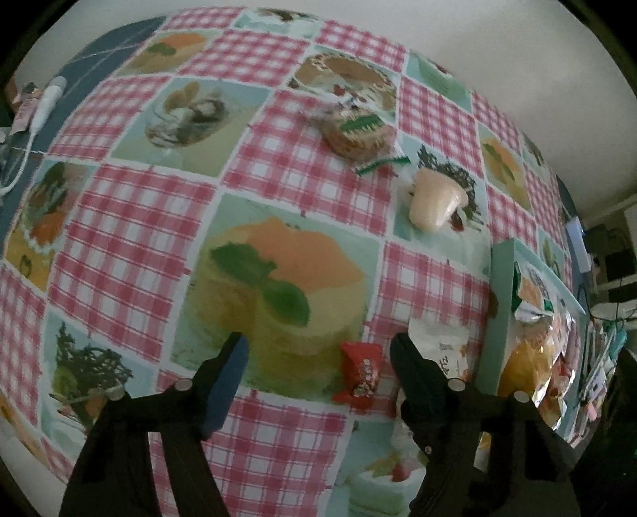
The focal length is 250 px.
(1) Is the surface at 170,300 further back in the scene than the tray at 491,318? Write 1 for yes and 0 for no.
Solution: 0
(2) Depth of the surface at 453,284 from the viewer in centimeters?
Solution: 17.9 cm.
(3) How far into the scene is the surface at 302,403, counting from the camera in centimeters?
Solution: 13.5 cm.
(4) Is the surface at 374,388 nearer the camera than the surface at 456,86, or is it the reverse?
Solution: The surface at 374,388.
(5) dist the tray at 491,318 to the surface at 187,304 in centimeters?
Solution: 23.4 cm.
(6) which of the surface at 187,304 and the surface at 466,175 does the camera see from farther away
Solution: The surface at 466,175.
